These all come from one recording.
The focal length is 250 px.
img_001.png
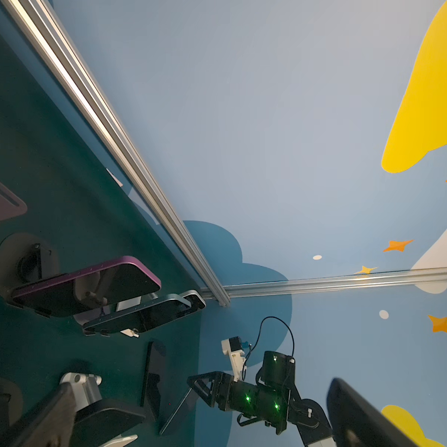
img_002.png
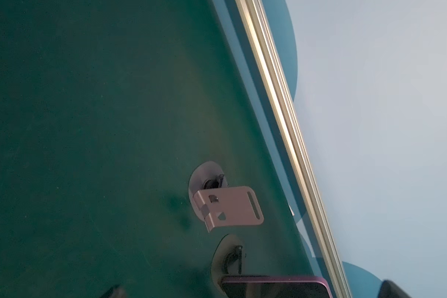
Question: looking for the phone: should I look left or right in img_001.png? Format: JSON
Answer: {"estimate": "left"}

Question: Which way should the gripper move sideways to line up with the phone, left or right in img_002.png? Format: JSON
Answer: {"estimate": "right"}

